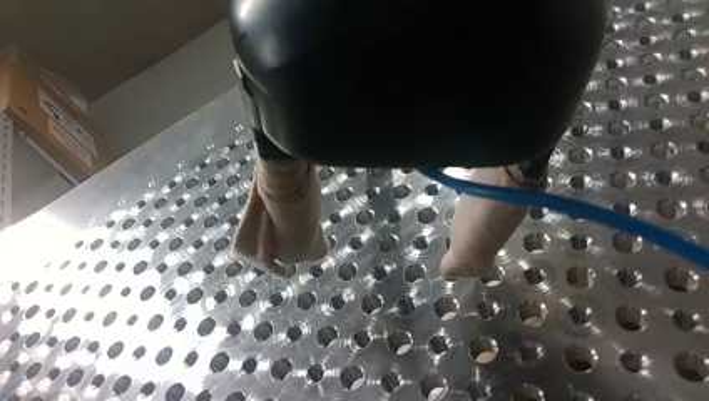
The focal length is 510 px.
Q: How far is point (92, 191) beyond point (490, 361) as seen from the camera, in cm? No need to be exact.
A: around 16 centimetres
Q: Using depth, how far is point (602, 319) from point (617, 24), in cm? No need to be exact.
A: around 16 centimetres
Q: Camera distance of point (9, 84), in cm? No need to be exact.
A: around 130 centimetres
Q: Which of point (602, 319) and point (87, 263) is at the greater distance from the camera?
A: point (87, 263)
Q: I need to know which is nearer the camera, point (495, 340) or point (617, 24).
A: point (495, 340)
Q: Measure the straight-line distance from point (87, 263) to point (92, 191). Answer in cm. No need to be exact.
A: around 7 centimetres
